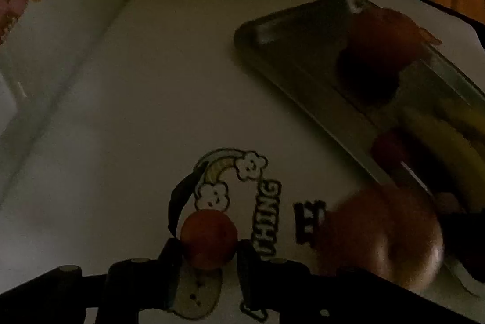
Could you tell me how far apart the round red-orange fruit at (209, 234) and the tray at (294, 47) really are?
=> About 20.7 centimeters.
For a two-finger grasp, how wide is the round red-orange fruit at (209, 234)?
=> About 2.7 centimeters.
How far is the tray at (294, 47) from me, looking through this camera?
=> About 27.9 centimeters.
